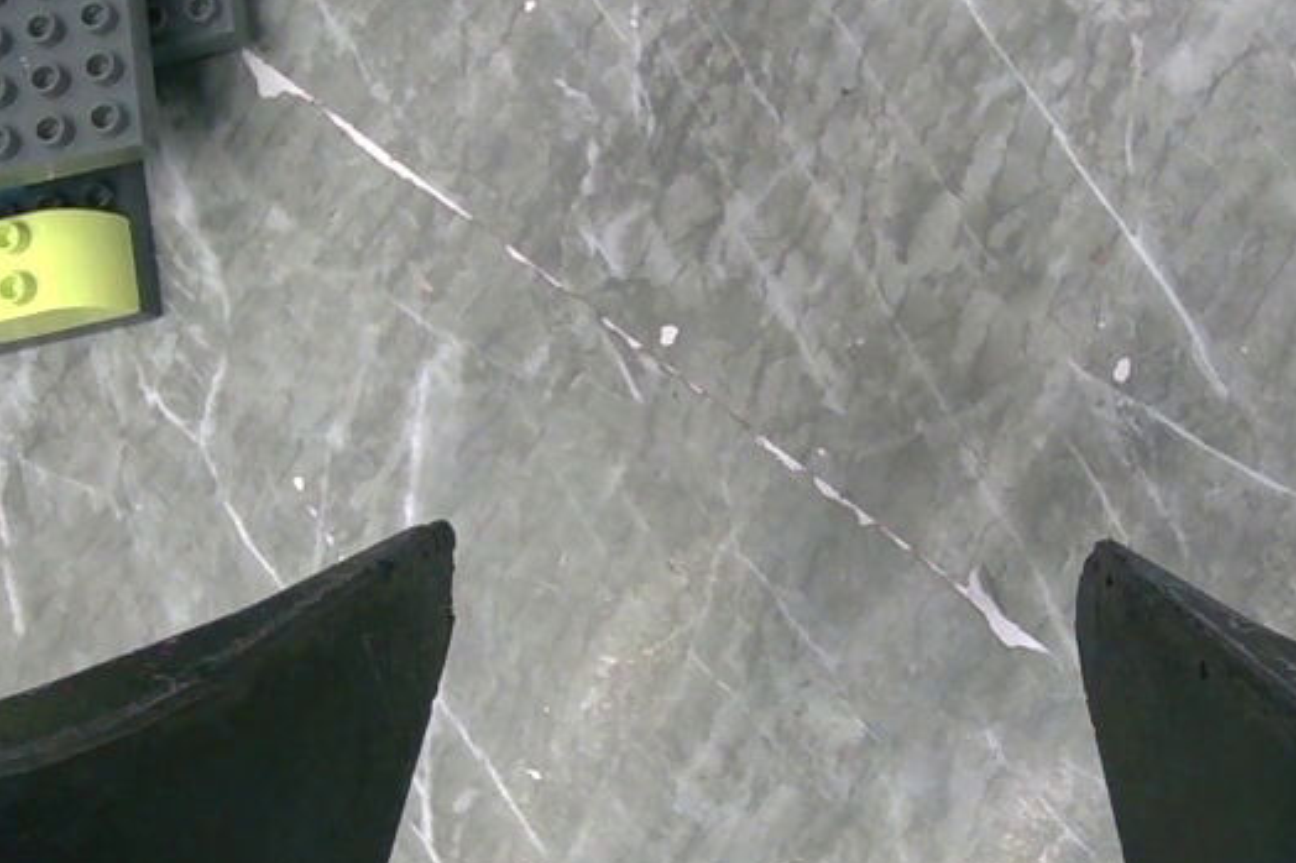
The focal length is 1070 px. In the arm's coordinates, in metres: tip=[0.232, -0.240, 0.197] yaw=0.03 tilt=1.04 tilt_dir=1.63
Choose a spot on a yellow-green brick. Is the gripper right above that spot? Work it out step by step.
Yellow-green brick: at (40, 268)
Spot straight below the gripper: (812, 575)
Offset right in the image ≈ -0.235 m
Offset up in the image ≈ 0.089 m
Image right, in the arm's axes = (cos(yaw), sin(yaw)) = (cos(0.03), sin(0.03)) = (1.000, 0.030)
Image up, in the arm's axes = (-sin(yaw), cos(yaw)) = (-0.030, 1.000)
Move = offset right * image right + offset up * image up = -0.235 * (1.000, 0.030) + 0.089 * (-0.030, 1.000) = (-0.238, 0.082) m
New position = tip + move = (0.232, -0.240) + (-0.238, 0.082) = (-0.006, -0.158) m
Length of the move = sqrt((-0.238)^2 + 0.082^2) = 0.252 m
Lined up (within 0.02 m)? 0.252 >= 0.02, so no
